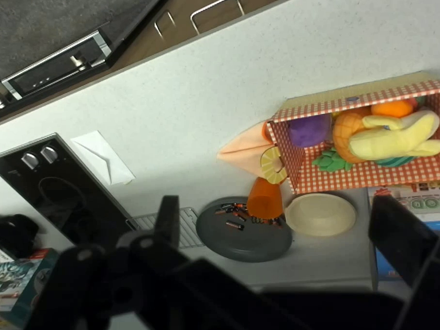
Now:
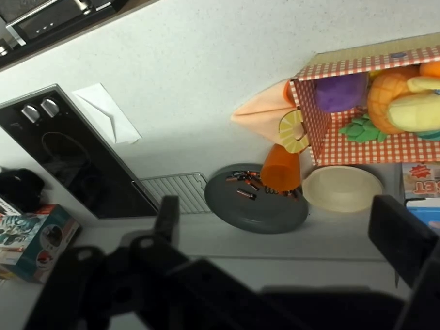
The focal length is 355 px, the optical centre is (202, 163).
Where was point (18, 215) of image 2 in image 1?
[11, 261]
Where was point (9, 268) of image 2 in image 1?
[3, 316]
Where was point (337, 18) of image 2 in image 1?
[302, 70]
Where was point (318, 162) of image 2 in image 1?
[296, 190]
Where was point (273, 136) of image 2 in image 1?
[255, 170]
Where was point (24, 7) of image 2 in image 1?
[13, 61]
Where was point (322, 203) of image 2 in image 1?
[303, 229]
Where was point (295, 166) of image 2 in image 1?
[277, 196]
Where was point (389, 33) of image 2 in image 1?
[345, 81]
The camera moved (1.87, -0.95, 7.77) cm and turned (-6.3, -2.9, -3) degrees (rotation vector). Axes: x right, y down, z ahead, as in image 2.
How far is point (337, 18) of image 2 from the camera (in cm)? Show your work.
Match in image 1: (302, 70)
Lens distortion: small
Corrected for the turn = (302, 70) rotated by (6.3, 2.9, 3) degrees = (332, 31)
Disparity in y = 31 - 18 = 13 px
Pixels from centre = 31 - 163 = -132 px
Depth = (focal length × move down - pixels from centre × move ahead) / disparity = (355 × (-0.95) - (-132) × 7.77) / 13 = (-337.25 - (-1025.64)) / 13 = 688.39 / 13 = 53.0 cm
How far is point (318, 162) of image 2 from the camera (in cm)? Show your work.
Match in image 1: (296, 190)
Lens distortion: small
Corrected for the turn = (296, 190) rotated by (6.3, 2.9, 3) degrees = (315, 156)
Disparity in y = 156 - 162 = -6 px, too small to triangulate
Depth ≈ 61.7 cm
